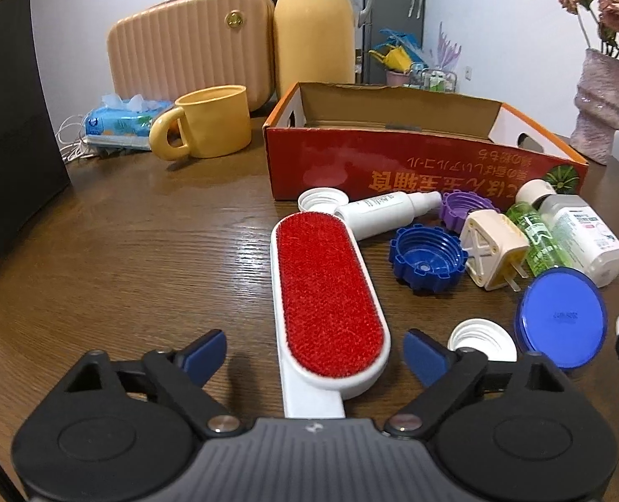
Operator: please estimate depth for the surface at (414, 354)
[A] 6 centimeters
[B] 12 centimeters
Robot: B
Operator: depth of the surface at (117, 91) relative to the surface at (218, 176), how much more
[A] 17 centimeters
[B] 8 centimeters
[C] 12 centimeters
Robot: C
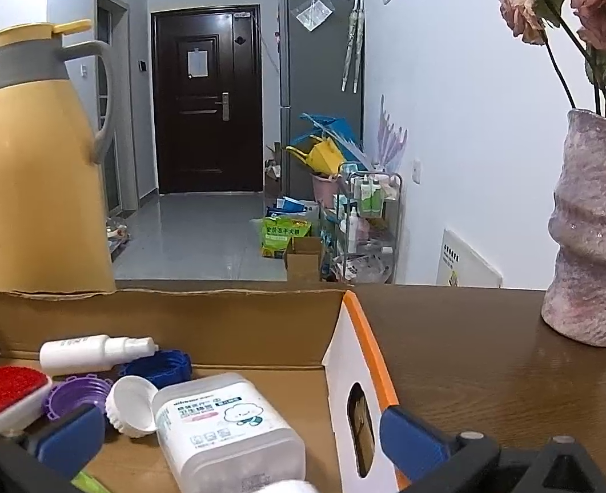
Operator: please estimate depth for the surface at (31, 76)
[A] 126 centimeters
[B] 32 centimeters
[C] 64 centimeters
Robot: B
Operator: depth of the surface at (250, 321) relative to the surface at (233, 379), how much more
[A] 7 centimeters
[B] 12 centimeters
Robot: A
